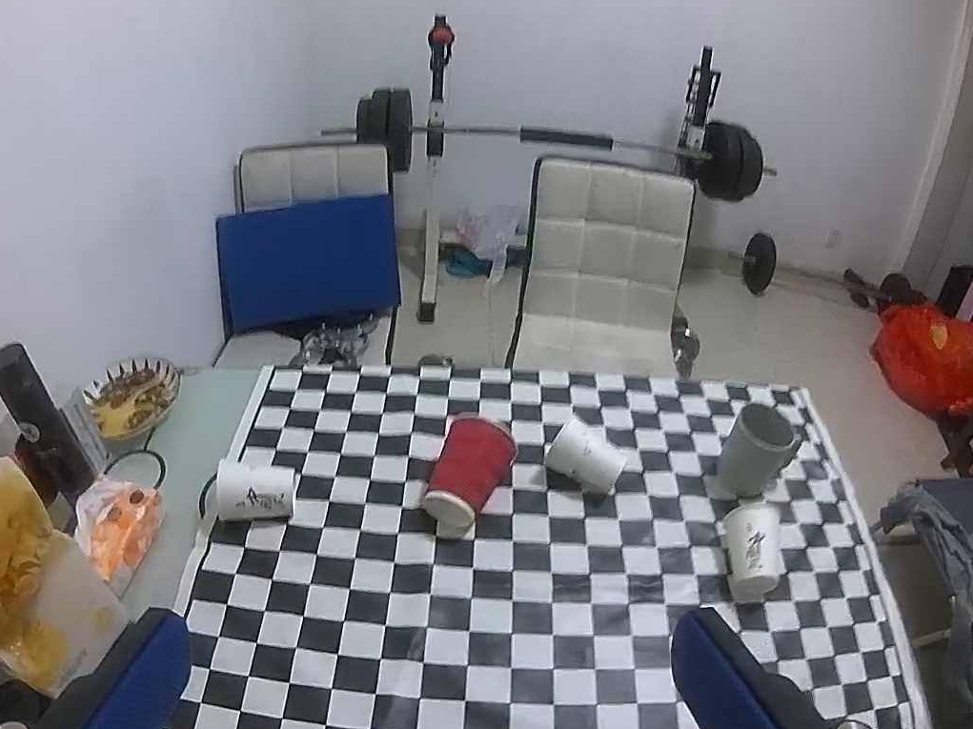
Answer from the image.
Input: If the image were flipped only top to bottom, which side of the grey mug would the red paper cup near 475,461 be on, left or right?
Output: left
Input: Camera's view: is rightward or leftward the way to push the grey mug so it ends up touching the red paper cup near 475,461?
Output: leftward
Input: If fog creeps into the image from the bottom edge, which of the grey mug or the white paper cup near 756,560 is swallowed first?
Output: the white paper cup
